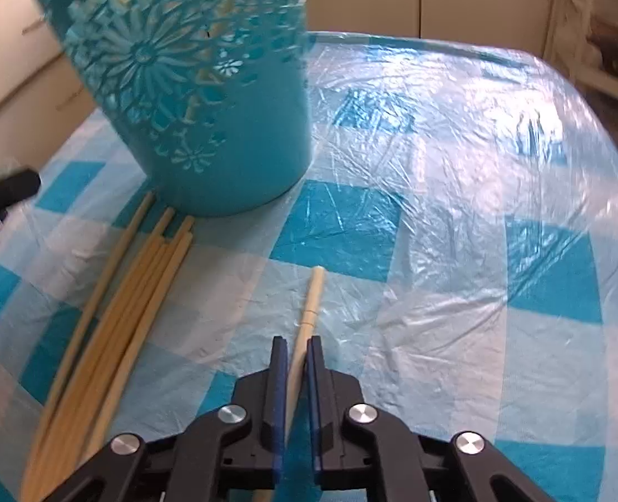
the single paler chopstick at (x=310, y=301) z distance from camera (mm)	143
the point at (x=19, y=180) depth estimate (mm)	131
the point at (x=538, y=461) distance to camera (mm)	86
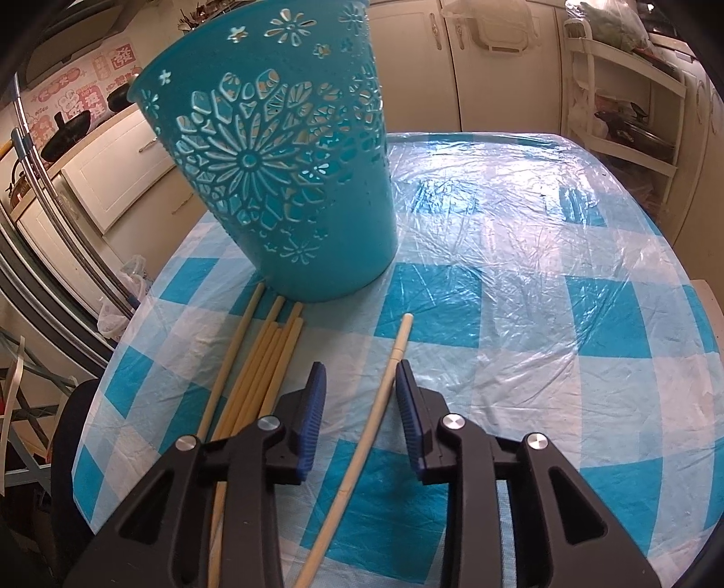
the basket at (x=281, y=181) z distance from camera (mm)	103
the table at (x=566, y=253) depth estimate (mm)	146
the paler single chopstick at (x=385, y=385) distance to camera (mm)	128
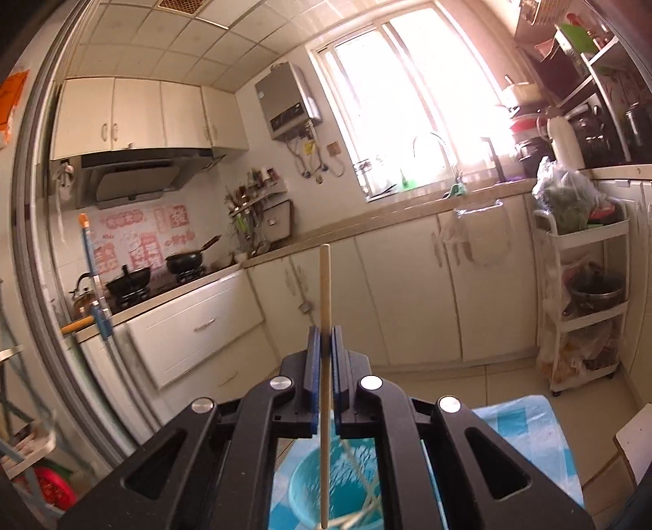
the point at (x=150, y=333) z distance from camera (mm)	870
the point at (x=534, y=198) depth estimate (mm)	650
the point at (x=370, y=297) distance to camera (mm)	1114
